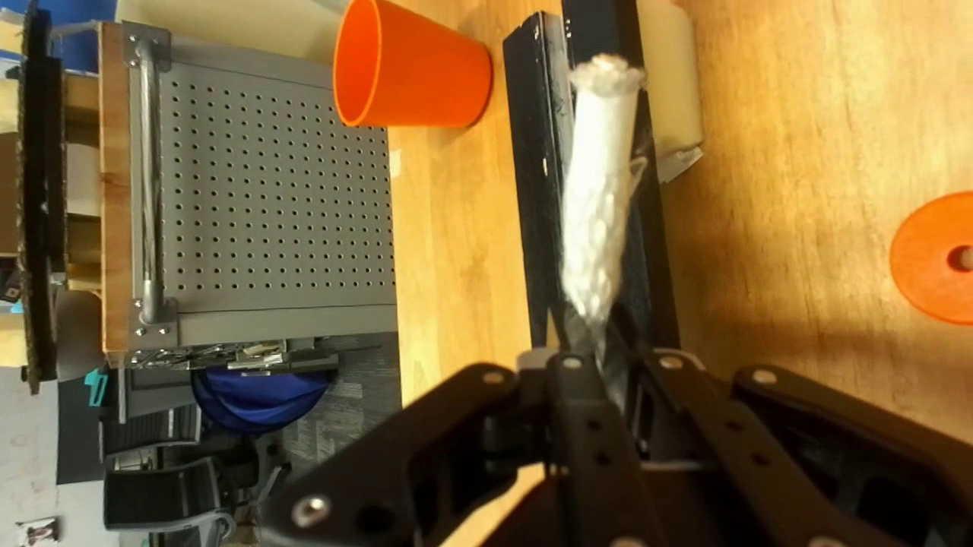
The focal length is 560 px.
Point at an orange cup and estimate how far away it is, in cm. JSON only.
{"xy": [413, 73], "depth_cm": 32.4}
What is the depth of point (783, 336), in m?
0.207
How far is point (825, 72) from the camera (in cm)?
19.4
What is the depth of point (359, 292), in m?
1.029
